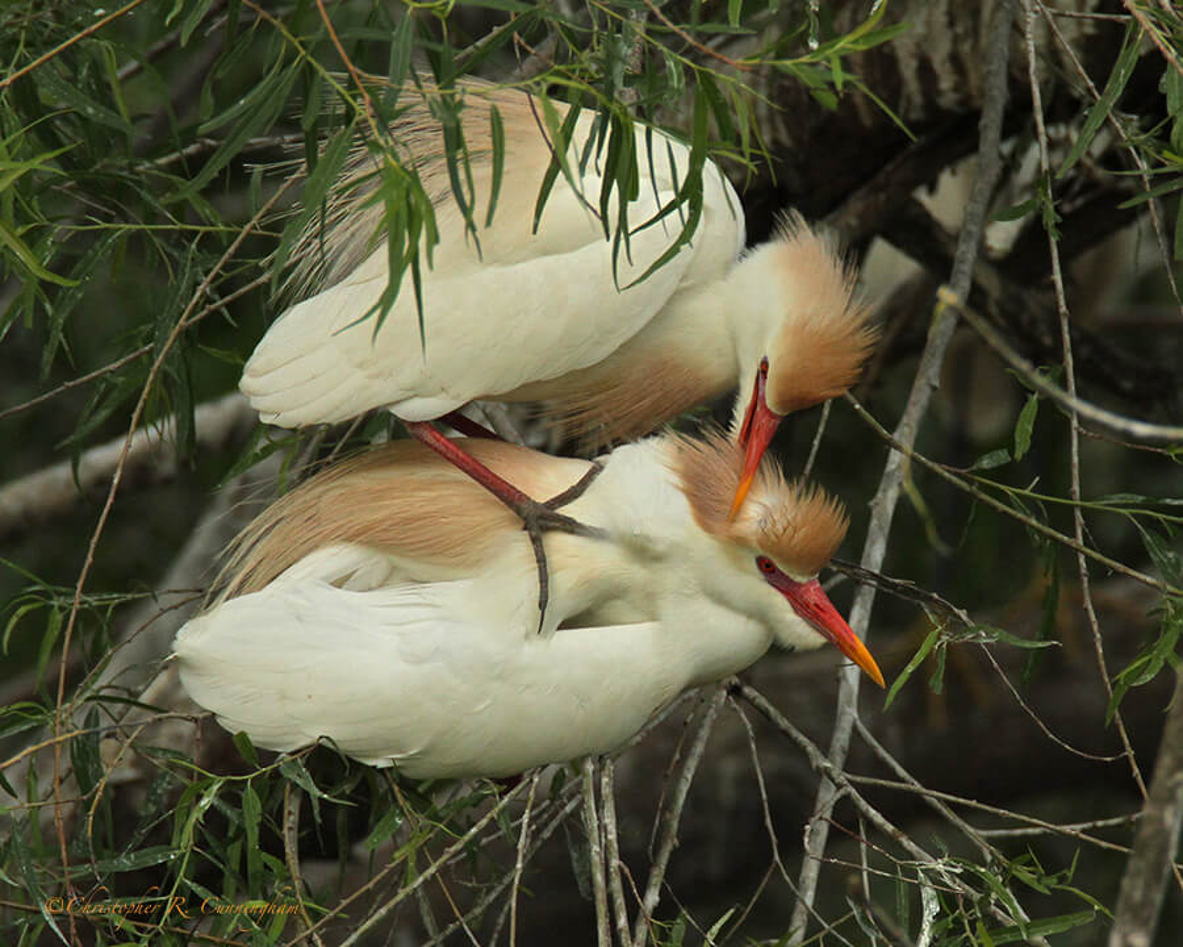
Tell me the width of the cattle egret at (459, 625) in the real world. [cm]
approximately 14.8 cm

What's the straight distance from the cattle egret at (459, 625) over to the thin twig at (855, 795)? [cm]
approximately 19.2 cm

